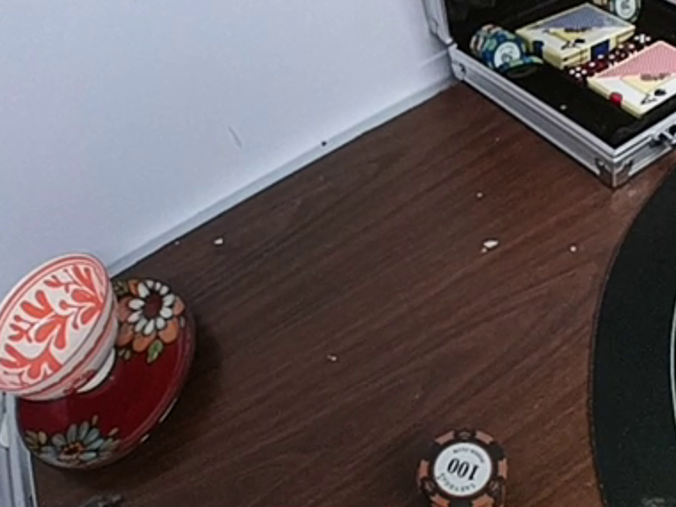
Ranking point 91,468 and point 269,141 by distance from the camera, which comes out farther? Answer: That's point 269,141.
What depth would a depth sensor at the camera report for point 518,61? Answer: Maybe 46.6cm.
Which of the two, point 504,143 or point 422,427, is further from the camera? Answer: It's point 504,143.
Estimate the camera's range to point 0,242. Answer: Close to 46.2cm.
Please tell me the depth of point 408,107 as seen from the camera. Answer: Approximately 51.8cm.
